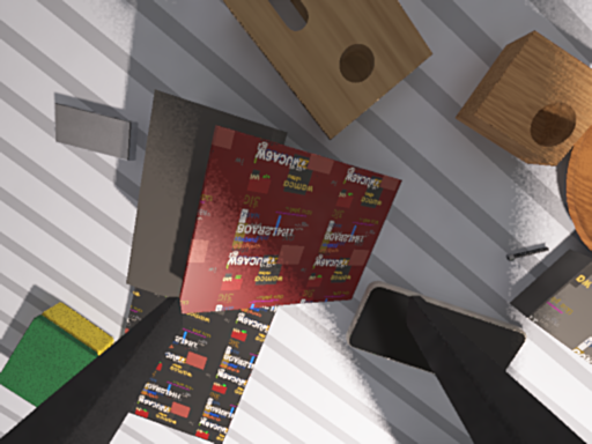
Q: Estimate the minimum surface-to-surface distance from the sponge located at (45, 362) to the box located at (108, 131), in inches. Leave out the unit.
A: 6.0
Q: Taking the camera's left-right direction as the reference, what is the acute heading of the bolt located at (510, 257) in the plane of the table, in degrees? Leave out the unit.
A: 17
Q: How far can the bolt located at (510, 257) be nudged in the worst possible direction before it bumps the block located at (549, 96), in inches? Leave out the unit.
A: 2.6
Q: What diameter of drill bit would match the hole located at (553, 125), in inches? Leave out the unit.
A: 1.0
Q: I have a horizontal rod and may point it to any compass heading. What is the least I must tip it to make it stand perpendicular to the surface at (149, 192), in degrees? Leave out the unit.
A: 90
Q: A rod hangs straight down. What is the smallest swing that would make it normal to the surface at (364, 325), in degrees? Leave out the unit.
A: 0
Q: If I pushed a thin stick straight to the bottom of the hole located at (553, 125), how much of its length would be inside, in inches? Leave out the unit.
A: 1.0
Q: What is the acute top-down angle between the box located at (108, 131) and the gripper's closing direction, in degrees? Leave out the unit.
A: 14
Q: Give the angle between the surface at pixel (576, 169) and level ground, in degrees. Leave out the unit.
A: 25
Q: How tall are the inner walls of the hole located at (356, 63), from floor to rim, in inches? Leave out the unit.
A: 1.0
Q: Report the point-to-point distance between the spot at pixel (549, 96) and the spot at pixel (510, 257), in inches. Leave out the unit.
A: 4.6
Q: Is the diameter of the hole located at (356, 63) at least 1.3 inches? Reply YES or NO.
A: NO
